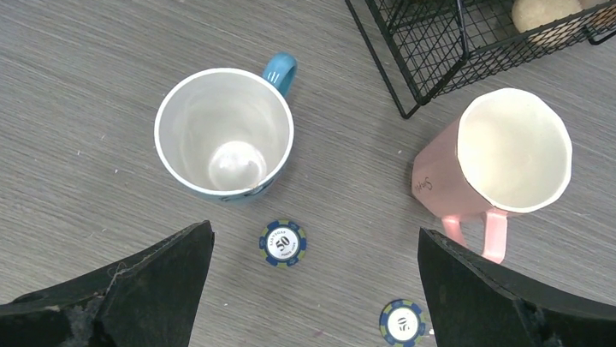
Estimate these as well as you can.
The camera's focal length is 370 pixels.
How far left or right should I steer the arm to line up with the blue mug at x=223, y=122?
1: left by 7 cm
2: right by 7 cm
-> 1: left by 7 cm
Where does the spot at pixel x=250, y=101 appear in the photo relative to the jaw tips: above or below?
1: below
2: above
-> 2: above
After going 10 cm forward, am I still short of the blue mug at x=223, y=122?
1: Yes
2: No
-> 1: Yes
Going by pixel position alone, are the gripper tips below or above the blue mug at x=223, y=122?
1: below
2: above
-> 1: below
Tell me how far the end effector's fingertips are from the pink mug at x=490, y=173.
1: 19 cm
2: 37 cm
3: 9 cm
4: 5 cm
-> 1: 19 cm
